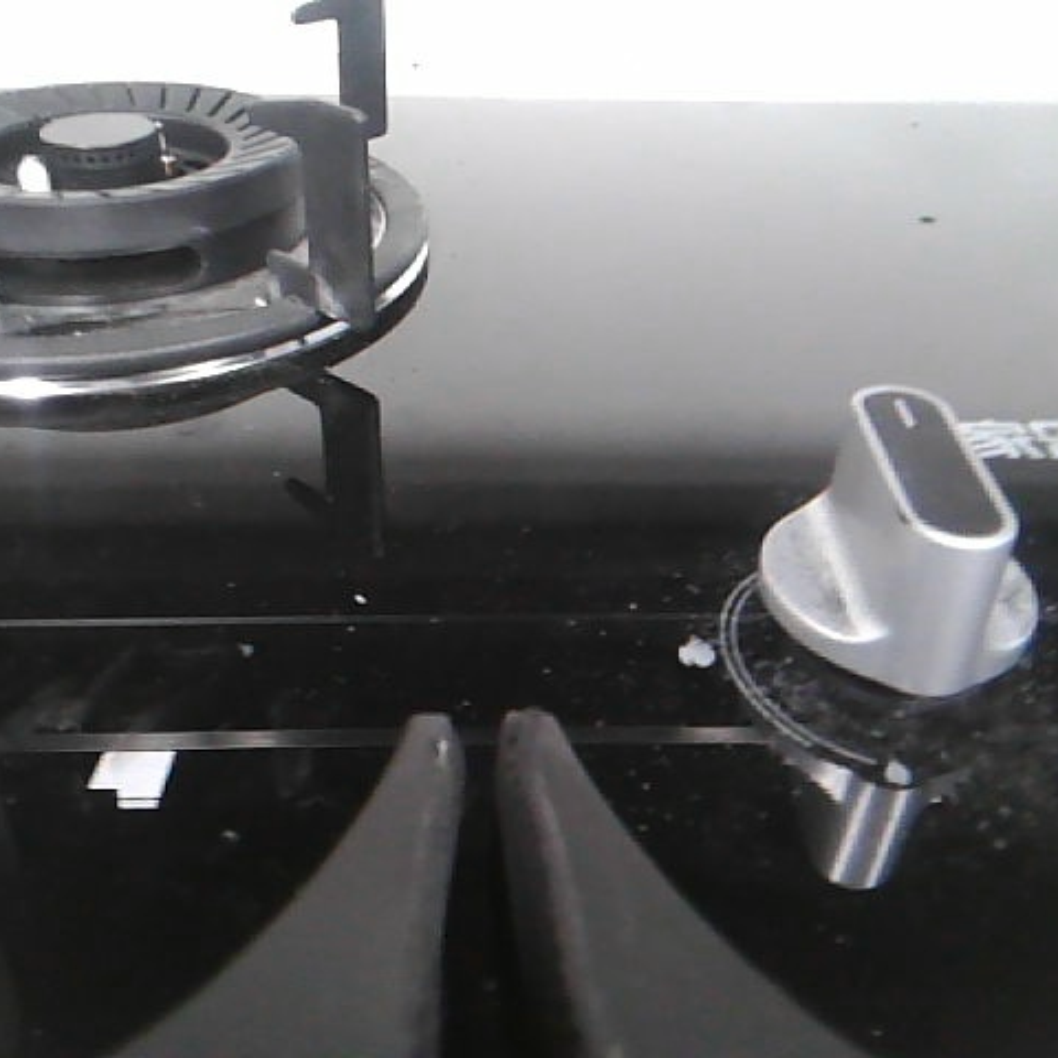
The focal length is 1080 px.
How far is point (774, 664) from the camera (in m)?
0.182
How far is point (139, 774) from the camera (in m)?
0.167
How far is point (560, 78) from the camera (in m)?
0.536
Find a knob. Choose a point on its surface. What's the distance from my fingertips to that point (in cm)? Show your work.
Where the fingertips would meet: at (480, 793), depth ≈ 11.6 cm
Knob: at (891, 578), depth ≈ 15.8 cm
Ahead = object depth - fingertip depth = 15.8 - 11.6 = 4.2 cm
Right of the fingertips ≈ 6.0 cm
Down from the fingertips ≈ -1.9 cm
Distance = √(ahead² + right² + down²) = √(4.2² + 6.0² + (-1.9)²) = 7.6 cm
